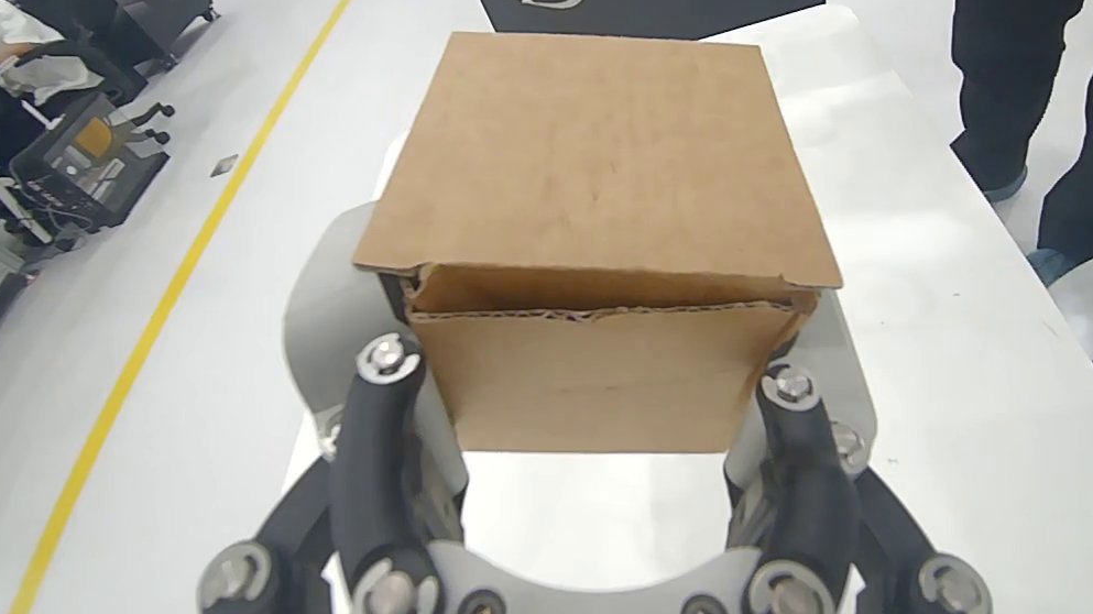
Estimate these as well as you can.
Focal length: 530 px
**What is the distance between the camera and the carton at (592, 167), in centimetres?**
10.8 cm

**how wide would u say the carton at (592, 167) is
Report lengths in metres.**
0.087 m

